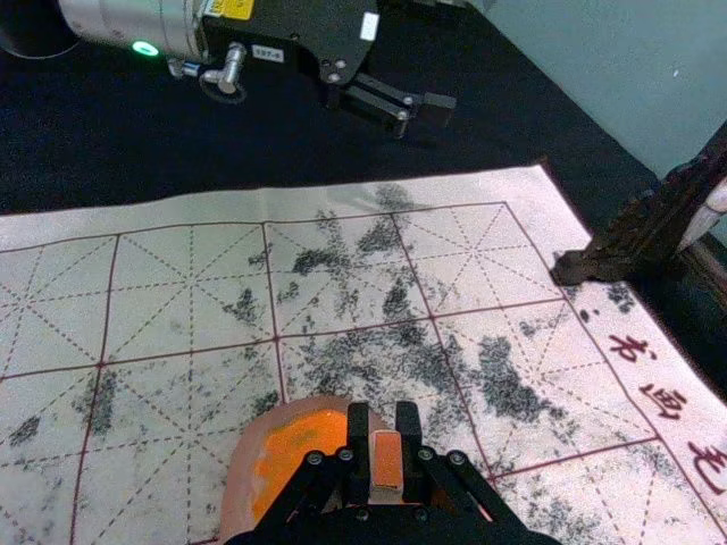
Could you estimate how far the small orange-ended block near (387, 461) is from the camera? [centimetres] Digits only. Answer: 13.8
In terms of distance to the camera, which is greater: the point at (147, 429) or the point at (334, 194)? Answer: point at (334, 194)
Work out how far the point at (248, 241) is from the camera's viewpoint. [centimetres] Digits only. Answer: 31.4
